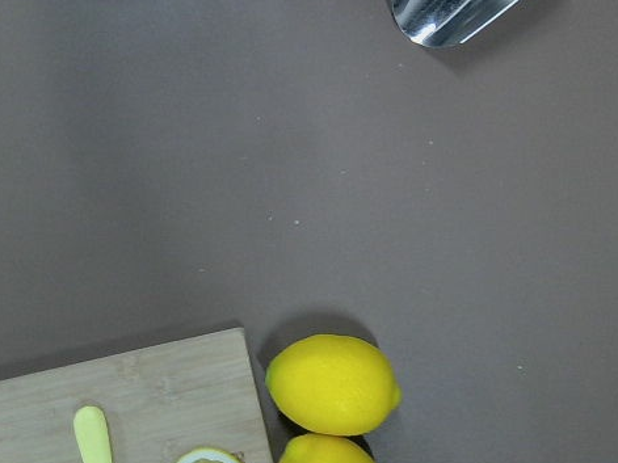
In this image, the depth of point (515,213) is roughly 46 cm.
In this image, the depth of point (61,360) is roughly 45 cm.
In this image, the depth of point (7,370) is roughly 44 cm.
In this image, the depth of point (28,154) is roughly 44 cm.
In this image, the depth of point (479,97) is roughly 46 cm.
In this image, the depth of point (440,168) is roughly 46 cm.
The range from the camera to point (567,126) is 46 cm.
